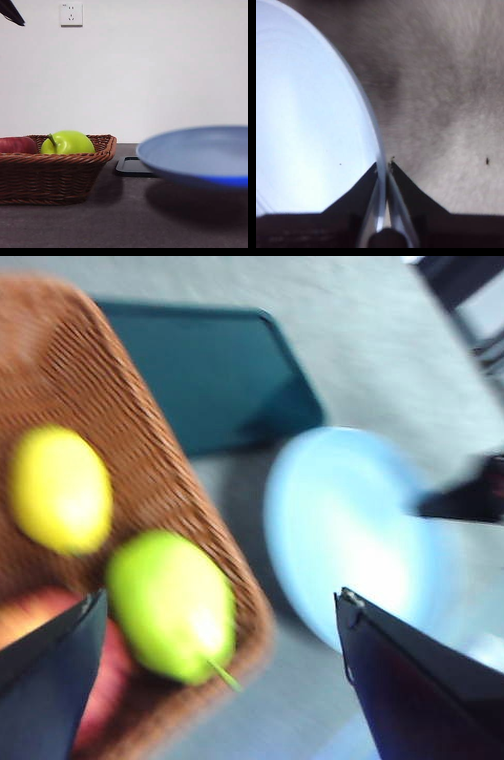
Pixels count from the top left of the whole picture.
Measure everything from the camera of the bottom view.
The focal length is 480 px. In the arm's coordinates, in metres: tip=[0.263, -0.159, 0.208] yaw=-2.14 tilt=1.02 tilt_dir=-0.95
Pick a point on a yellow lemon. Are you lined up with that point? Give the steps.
Yellow lemon: at (60, 488)
Spot straight below the gripper: (45, 709)
Gap right in the image ~ -0.027 m, ignoring height (the point only appears right of the landing spot because of the viewpoint)
Gap up in the image ~ 0.110 m
Image right, in the arm's axes = (cos(yaw), sin(yaw)) = (cos(-2.14), sin(-2.14)) = (-0.539, -0.842)
Image up, in the arm's axes = (-sin(yaw), cos(yaw)) = (0.842, -0.539)
Move = gap right * image right + gap up * image up = -0.027 * (-0.539, -0.842) + 0.110 * (0.842, -0.539) = (0.107, -0.037) m
Goal = tip + move = (0.263, -0.159) + (0.107, -0.037) = (0.370, -0.196) m
Distance to move = sqrt(0.107**2 + (-0.037)**2) = 0.113 m
Lined up (within 0.02 m)? 0.113 >= 0.02, so no
